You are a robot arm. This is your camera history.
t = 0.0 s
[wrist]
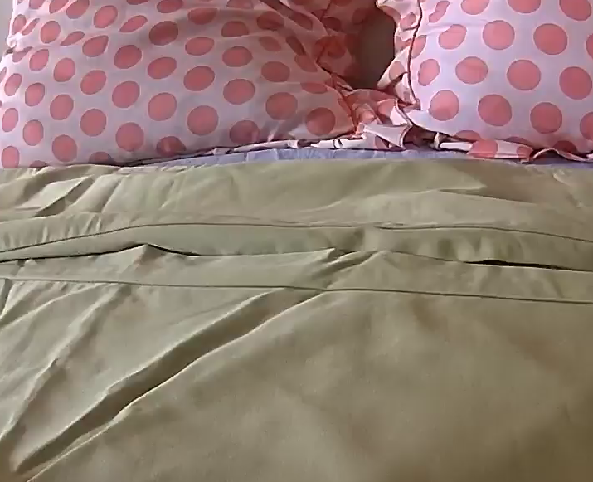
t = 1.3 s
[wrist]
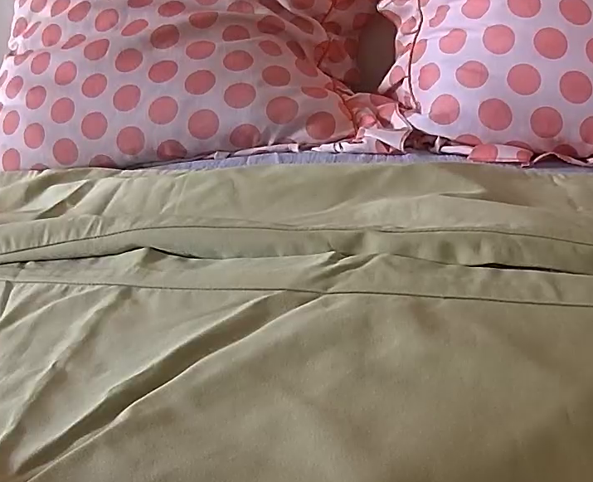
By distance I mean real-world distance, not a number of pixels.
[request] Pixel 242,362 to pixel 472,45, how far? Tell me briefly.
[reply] Around 0.362 m.
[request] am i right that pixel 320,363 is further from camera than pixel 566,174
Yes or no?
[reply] No.
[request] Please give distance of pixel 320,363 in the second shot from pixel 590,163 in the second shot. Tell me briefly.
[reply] Around 0.352 m.
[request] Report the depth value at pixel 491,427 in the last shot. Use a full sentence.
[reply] The camera is 0.124 m from pixel 491,427 in the last shot.
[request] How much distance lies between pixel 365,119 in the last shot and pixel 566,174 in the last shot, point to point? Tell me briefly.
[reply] About 0.194 m, straight-line.
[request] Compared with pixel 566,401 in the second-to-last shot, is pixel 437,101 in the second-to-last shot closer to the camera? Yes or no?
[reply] No.
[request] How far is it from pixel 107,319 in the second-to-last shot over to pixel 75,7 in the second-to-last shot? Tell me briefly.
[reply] About 0.450 m, straight-line.
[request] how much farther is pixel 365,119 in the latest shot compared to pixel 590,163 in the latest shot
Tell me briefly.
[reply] About 0.082 m further away.
